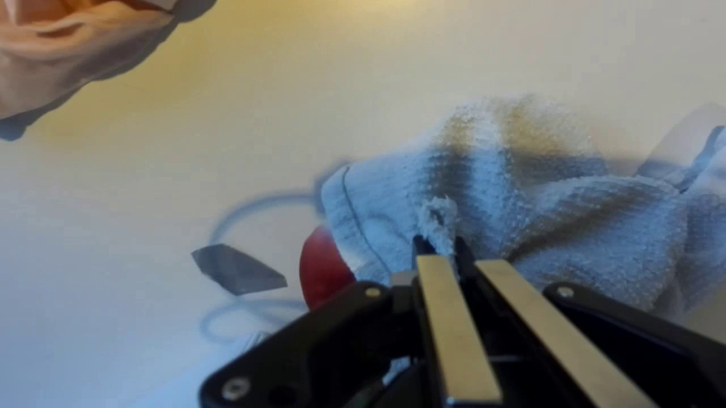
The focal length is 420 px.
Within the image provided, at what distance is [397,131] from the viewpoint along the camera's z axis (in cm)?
27.5

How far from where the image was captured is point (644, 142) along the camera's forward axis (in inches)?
10.20

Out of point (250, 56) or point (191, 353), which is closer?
point (250, 56)

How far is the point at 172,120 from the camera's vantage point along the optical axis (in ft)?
0.952

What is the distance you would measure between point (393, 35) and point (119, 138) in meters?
0.207

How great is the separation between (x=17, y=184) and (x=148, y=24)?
187mm

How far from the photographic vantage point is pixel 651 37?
238mm

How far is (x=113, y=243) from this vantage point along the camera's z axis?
33.5cm

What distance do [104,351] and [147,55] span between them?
271 millimetres

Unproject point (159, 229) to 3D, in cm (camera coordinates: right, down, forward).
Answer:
(-16.1, 1.9, 32.5)

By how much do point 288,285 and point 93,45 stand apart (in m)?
0.204

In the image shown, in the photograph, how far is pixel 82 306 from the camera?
1.189 feet

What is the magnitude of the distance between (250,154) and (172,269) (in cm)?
12.5

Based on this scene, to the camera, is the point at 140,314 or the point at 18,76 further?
the point at 140,314

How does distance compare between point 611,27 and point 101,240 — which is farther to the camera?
point 101,240

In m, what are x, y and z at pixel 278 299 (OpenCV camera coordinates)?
(-0.070, 0.076, 0.337)

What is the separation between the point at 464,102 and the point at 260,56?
134 millimetres

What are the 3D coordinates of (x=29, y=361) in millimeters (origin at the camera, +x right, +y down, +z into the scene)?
(-317, 147, 394)

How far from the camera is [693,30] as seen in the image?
9.24 inches

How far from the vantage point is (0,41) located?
22.1 cm

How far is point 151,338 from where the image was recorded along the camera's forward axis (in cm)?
36.8
